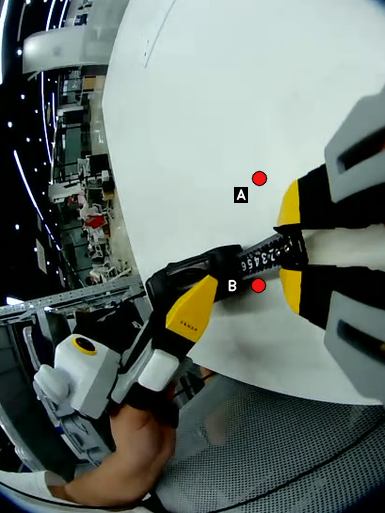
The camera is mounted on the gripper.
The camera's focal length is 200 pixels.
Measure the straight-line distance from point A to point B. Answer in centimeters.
9.7

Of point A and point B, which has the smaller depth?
point A

